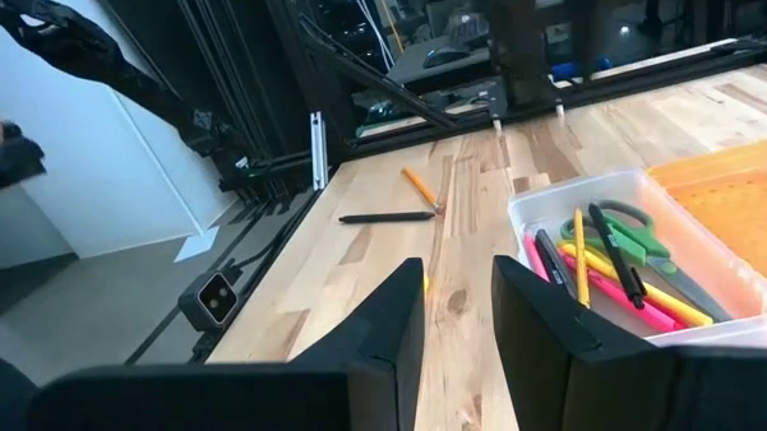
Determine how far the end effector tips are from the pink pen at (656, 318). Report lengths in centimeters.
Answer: 23
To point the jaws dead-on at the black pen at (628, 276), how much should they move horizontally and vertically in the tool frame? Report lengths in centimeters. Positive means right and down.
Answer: 15, 10
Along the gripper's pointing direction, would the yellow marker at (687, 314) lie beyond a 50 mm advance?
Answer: yes
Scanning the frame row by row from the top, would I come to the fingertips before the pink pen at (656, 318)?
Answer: yes
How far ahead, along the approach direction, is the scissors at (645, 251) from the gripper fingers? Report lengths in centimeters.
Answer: 20
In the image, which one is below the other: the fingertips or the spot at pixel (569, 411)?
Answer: the spot at pixel (569, 411)
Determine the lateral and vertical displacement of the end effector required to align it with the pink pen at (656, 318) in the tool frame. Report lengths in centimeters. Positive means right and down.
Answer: 15, 11
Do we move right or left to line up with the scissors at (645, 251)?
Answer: right
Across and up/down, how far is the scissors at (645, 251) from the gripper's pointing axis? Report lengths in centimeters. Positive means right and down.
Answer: 17, 10
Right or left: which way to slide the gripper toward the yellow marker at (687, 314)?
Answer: right
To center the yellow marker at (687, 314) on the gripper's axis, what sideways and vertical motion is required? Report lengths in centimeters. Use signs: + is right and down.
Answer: 17, 11
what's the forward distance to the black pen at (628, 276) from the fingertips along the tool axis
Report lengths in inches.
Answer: 7
